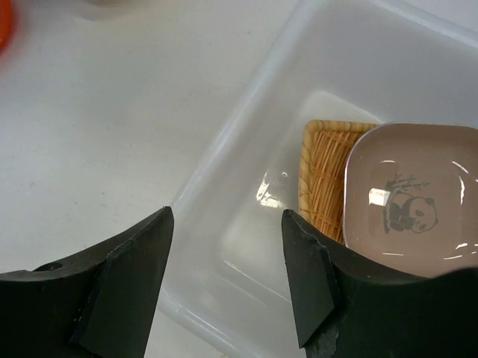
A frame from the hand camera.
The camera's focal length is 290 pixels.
Ignoring sideways offset, the brown rounded-square plate at pixel <411, 201> is ahead of the fingertips along the approach axis by 9 cm.
In the gripper's forward direction, the gap from the tips to the woven tan plate at pixel <322, 175> measures 10 cm.
The camera is separated from the plastic bin at pixel <246, 127> by 24 cm.
In the left-right direction, the woven tan plate at pixel <322, 175> is displaced from the claw by 9 cm right.
